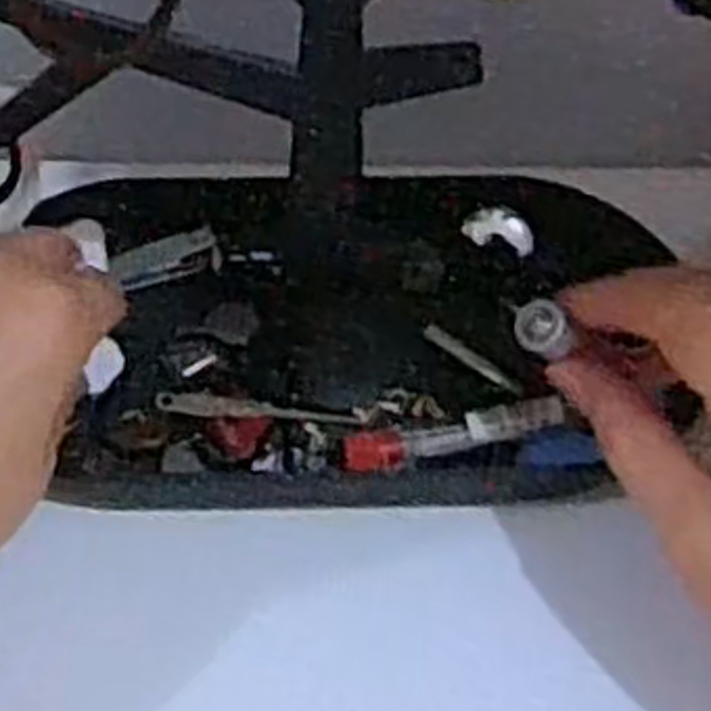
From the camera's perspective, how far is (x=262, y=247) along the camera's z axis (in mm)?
440

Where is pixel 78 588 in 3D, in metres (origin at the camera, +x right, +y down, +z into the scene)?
(-0.075, 0.062, 0.363)

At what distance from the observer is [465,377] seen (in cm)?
42.0

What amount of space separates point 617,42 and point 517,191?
0.225ft

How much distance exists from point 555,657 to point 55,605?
0.440 ft

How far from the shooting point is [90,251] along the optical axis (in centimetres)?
43.2

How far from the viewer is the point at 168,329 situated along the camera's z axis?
420mm

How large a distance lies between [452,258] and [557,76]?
0.272ft

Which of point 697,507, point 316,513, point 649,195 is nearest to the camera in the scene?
point 697,507

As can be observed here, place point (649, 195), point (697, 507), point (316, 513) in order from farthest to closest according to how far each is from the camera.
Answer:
point (649, 195)
point (316, 513)
point (697, 507)

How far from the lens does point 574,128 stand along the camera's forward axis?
473 millimetres

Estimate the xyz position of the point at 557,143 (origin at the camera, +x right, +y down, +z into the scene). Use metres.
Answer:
(0.071, -0.075, 0.475)

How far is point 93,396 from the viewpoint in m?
0.404

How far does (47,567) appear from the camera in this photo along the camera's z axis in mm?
363

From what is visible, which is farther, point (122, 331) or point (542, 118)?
point (542, 118)

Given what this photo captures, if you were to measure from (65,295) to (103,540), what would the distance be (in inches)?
3.01

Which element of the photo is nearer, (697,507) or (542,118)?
(697,507)

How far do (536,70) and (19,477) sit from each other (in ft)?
0.807

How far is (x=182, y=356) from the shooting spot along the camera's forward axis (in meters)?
0.415

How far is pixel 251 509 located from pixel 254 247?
97 millimetres

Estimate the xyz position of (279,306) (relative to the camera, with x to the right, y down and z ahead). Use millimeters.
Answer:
(-25, -16, 430)

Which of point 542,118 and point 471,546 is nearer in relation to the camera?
point 471,546

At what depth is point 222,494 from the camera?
1.275 feet
